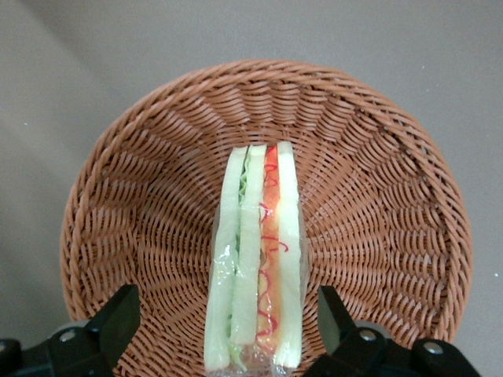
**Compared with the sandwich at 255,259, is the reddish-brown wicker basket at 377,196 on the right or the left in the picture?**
right

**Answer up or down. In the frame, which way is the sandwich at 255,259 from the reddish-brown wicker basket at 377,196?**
down

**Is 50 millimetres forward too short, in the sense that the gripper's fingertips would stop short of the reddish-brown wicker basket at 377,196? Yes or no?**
yes

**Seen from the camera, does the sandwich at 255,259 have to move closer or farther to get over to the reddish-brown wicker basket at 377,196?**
farther

